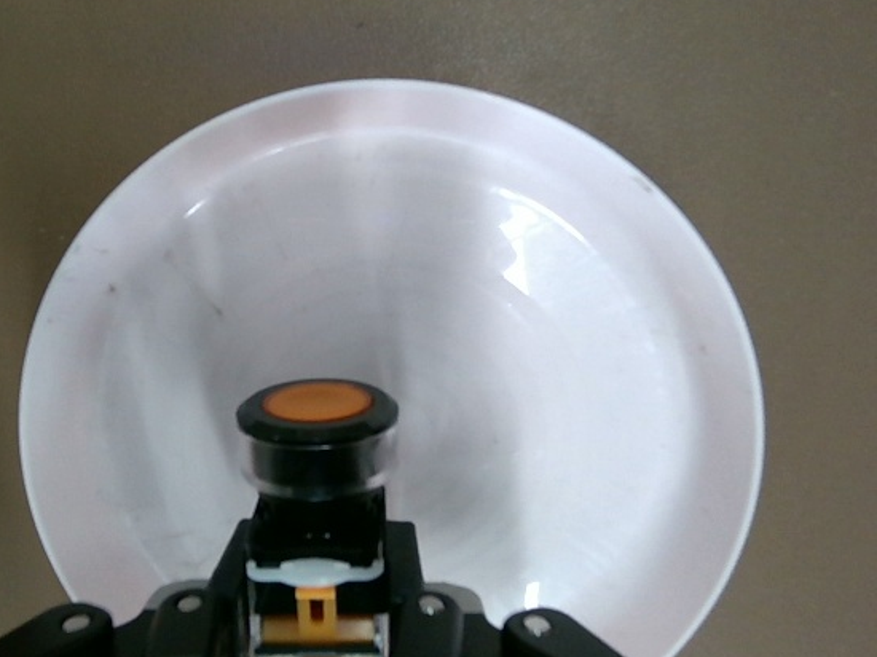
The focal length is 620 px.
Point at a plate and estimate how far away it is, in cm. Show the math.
Location: (436, 244)
Endpoints: (33, 329), (760, 397)
Size in the image = √((760 - 33)² + (397 - 329)²) = 730 px
Real size ≈ 17.7 cm
Depth = focal length · real size / size in the image = 620 · 17.7 / 730 = 15.0 cm
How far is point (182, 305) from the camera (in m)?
0.16
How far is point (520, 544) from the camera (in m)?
0.17
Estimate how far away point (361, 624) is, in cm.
12.2
